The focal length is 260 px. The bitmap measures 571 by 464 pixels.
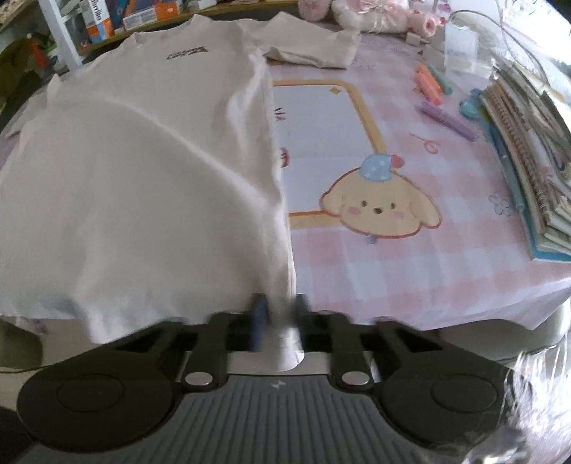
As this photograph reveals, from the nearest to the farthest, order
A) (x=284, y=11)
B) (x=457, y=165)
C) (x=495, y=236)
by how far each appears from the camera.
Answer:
(x=495, y=236), (x=457, y=165), (x=284, y=11)

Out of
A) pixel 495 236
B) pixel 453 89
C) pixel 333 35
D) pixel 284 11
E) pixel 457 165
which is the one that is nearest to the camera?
pixel 495 236

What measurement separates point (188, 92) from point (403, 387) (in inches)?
13.70

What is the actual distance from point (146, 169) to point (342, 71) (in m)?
0.275

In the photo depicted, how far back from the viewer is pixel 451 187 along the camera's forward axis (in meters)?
0.206

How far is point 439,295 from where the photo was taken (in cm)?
16.4

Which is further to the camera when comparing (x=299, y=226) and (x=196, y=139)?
(x=196, y=139)

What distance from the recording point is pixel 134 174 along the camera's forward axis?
0.211 meters

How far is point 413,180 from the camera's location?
0.210 metres

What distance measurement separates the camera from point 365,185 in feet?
0.685

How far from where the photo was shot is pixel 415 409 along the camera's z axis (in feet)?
0.140

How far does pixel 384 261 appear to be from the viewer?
0.178m

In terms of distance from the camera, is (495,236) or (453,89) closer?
(495,236)

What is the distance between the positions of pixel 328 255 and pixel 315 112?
0.161 meters

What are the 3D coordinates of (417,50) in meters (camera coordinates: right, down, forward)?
(0.270, -0.358, 0.360)

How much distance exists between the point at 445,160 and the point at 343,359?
24.7 centimetres

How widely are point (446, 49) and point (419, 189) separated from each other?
1.057ft

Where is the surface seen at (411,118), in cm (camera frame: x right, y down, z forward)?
(15.3, -13.6, 25.2)

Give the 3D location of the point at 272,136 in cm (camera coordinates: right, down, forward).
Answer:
(-0.3, -9.3, 23.1)

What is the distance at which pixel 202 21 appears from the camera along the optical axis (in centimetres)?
40.4

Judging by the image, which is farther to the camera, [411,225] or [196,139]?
[196,139]

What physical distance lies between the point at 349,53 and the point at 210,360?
0.440 meters

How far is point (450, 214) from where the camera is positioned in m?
0.193
